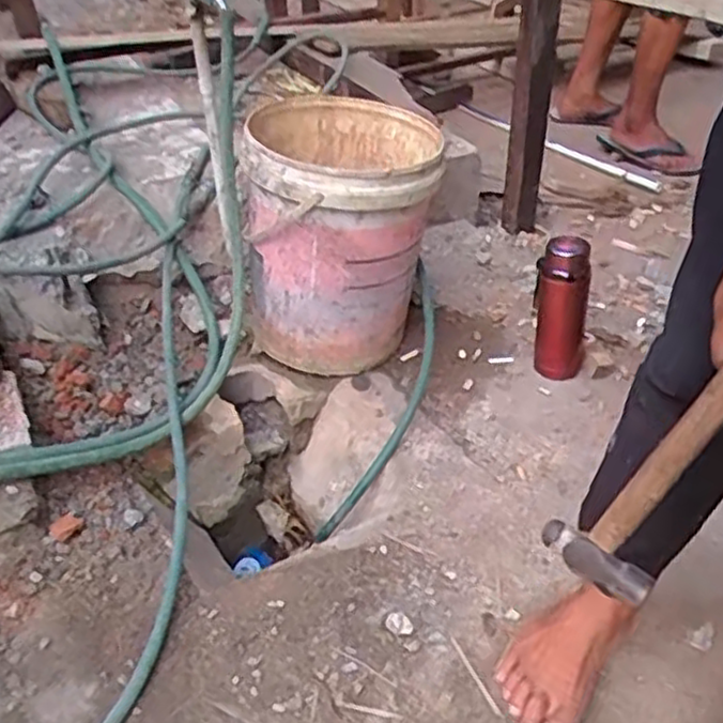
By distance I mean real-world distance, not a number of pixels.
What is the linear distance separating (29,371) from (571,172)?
138.0 cm

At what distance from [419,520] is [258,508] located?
0.343m

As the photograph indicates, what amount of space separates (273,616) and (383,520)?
0.678 ft

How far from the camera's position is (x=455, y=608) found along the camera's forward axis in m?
0.911

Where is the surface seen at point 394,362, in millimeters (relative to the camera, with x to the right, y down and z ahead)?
(55, 1, 1290)

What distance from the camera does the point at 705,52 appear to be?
2.514m

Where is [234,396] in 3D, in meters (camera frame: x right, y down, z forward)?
(-0.204, 0.056, 1.231)

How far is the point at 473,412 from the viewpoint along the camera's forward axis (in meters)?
1.218

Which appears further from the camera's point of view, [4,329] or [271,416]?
[271,416]

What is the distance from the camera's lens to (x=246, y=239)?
4.055 feet

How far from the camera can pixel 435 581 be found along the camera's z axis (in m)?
0.942

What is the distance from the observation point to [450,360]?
1.327m

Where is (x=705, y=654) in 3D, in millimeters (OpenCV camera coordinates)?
(389, 331, 864)

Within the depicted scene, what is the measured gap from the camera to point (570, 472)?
1096 millimetres

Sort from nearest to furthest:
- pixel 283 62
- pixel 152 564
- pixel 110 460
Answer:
pixel 152 564
pixel 110 460
pixel 283 62

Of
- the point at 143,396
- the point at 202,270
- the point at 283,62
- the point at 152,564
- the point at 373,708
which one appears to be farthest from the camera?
the point at 283,62

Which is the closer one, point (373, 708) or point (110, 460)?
point (373, 708)

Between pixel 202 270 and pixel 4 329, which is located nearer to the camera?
pixel 4 329

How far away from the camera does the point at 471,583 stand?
3.085ft

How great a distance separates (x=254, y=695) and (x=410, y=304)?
733mm

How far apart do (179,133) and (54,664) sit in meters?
1.229

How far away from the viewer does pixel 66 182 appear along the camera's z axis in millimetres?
1462

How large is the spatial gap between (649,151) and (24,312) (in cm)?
155.6
